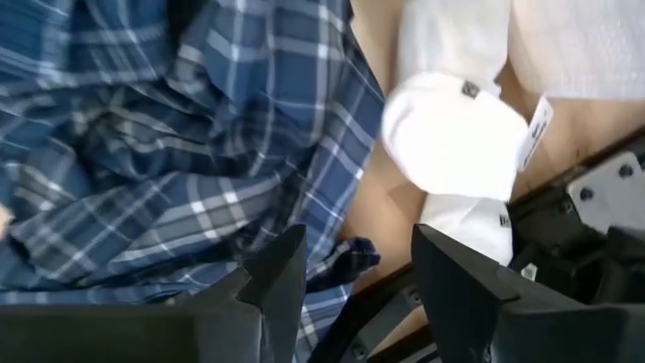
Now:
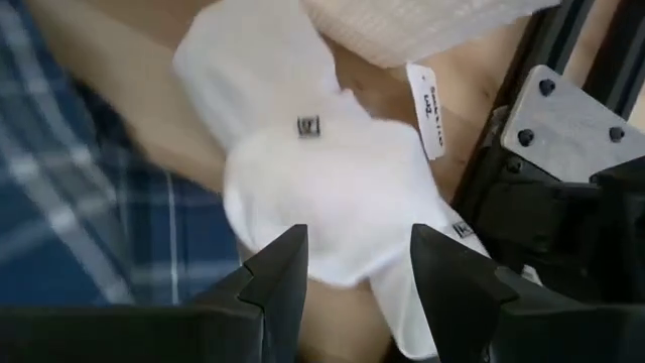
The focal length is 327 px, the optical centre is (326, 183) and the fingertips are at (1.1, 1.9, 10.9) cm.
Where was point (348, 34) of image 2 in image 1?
[519, 50]
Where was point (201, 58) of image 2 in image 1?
[429, 8]
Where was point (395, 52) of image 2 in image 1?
[542, 81]
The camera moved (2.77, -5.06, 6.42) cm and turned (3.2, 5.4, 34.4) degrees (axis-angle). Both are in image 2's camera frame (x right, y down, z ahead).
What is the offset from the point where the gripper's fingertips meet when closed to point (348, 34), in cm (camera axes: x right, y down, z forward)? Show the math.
Same point in image 1: (519, 50)
Lens distortion: small
Without the rotation = (519, 50) rotated by (-3.2, -5.4, -34.4) degrees = (382, 3)
Parallax in x = 382 − 348 = 34 px
Pixels from centre = 382 − 326 = 56 px
Depth = (focal length × move right − pixels from centre × move ahead) / parallax = (327 × 2.77 − 56 × 6.42) / 34 = (905.79 − 359.52) / 34 = 546.27 / 34 = 16.1 cm
Right of the camera = (x − centre x) × depth / focal length = (348 − 326) × 16.1 / 327 = 1.1 cm
Down from the camera = (y − centre y) × depth / focal length = (34 − 183) × 16.1 / 327 = -7.3 cm
Offset = (right, down, depth) − fingertips = (1.1, -7.3, 16.1) − (1.1, 1.9, 10.9) = (0.0, -9.2, 5.2) cm
Would the fingertips close on that exact spot? no
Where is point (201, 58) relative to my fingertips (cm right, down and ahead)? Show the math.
Same point in image 1: (429, 8)
Lens distortion: small
Without the rotation = (429, 8) rotated by (-3.2, -5.4, -34.4) degrees = (289, 14)
Parallax in x = 289 − 201 = 88 px
Pixels from centre = 289 − 326 = -37 px
Depth = (focal length × move right − pixels from centre × move ahead) / parallax = (327 × 2.77 − (-37) × 6.42) / 88 = (905.79 − (-237.54)) / 88 = 1143.33 / 88 = 13.0 cm
Right of the camera = (x − centre x) × depth / focal length = (201 − 326) × 13.0 / 327 = -5.0 cm
Down from the camera = (y − centre y) × depth / focal length = (58 − 183) × 13.0 / 327 = -5.0 cm
Offset = (right, down, depth) − fingertips = (-5.0, -5.0, 13.0) − (1.1, 1.9, 10.9) = (-6.1, -6.9, 2.1) cm
Would the fingertips close on that exact spot? no
